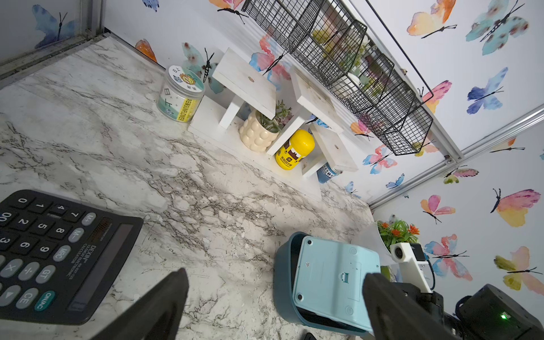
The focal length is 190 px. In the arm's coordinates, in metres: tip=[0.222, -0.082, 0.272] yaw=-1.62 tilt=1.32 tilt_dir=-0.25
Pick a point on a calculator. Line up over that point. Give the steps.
Calculator: at (67, 243)
Spot straight below the gripper: (147, 338)
Gap right in the picture ≈ -0.128 m
Gap up in the picture ≈ 0.074 m
Picture right, in the arm's axes = (cos(yaw), sin(yaw)) = (cos(-1.62), sin(-1.62)) = (-0.049, -0.999)
Picture up, in the arm's axes = (-sin(yaw), cos(yaw)) = (0.999, -0.049)
Move = gap right × picture right + gap up × picture up = -0.128 × (-0.049, -0.999) + 0.074 × (0.999, -0.049) = (0.080, 0.124) m
New position = tip + move = (0.222, -0.082) + (0.080, 0.124) = (0.302, 0.042) m
Distance to move = √(0.080² + 0.124²) = 0.148 m
Lined up already (within 0.02 m)? 0.148 ≥ 0.02, so no
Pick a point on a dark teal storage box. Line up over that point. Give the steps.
Dark teal storage box: at (286, 262)
Spot straight below the gripper: (147, 338)
Gap right in the picture ≈ 0.189 m
Gap up in the picture ≈ 0.116 m
Picture right, in the arm's axes = (cos(yaw), sin(yaw)) = (cos(-1.62), sin(-1.62)) = (-0.049, -0.999)
Picture up, in the arm's axes = (-sin(yaw), cos(yaw)) = (0.999, -0.049)
Move = gap right × picture right + gap up × picture up = 0.189 × (-0.049, -0.999) + 0.116 × (0.999, -0.049) = (0.107, -0.194) m
New position = tip + move = (0.222, -0.082) + (0.107, -0.194) = (0.329, -0.276) m
Distance to move = √(0.107² + (-0.194)²) = 0.222 m
Lined up already (within 0.02 m)? 0.222 ≥ 0.02, so no
